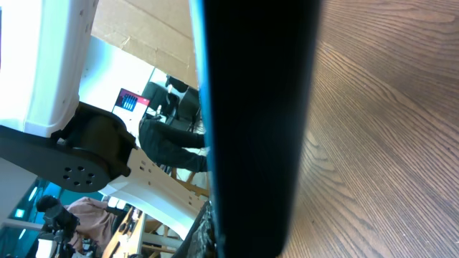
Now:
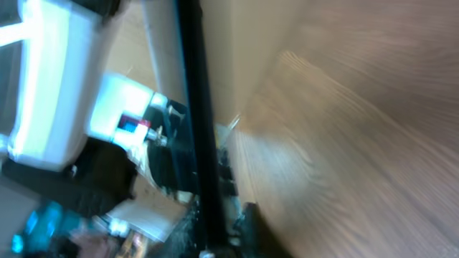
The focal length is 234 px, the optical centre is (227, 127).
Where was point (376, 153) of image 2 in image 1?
[389, 137]
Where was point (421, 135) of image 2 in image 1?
[442, 120]
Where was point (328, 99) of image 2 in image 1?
[341, 79]
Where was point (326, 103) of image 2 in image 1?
[339, 83]
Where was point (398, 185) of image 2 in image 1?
[411, 171]
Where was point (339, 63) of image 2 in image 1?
[356, 41]
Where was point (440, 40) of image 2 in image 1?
out of view
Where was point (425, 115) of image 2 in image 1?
[450, 98]
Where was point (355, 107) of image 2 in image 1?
[370, 88]
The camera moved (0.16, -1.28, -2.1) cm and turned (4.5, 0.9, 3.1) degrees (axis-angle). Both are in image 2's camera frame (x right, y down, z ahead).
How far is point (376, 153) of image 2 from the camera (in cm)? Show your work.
Match in image 1: (389, 137)
Lens distortion: small
Corrected for the turn = (389, 137) rotated by (-4.5, -0.9, -3.1) degrees = (385, 147)
Parallax in x = 385 - 376 = 9 px, too small to triangulate
Depth ≈ 38.2 cm
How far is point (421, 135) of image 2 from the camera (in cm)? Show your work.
Match in image 1: (442, 120)
Lens distortion: small
Corrected for the turn = (442, 120) rotated by (-4.5, -0.9, -3.1) degrees = (435, 127)
Parallax in x = 435 - 421 = 14 px
Pixels from centre = 435 - 227 = 208 px
Depth = (focal length × move right - pixels from centre × move ahead) / parallax = (234 × 0.16 - 208 × (-2.1)) / 14 = (37.44 - (-436.8)) / 14 = 474.24 / 14 = 33.9 cm
